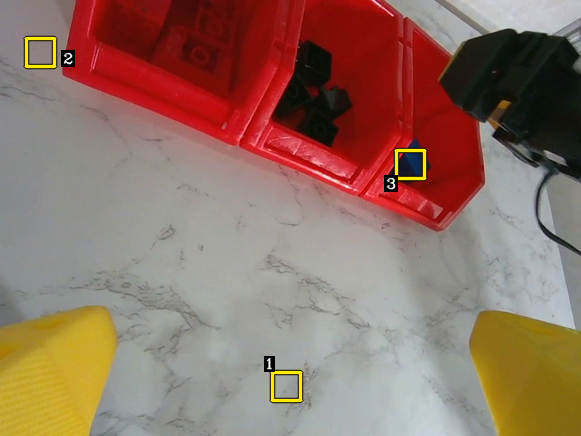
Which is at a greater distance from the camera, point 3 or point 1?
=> Point 3
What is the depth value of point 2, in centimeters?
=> 23.6 cm
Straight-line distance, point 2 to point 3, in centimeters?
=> 32.6 cm
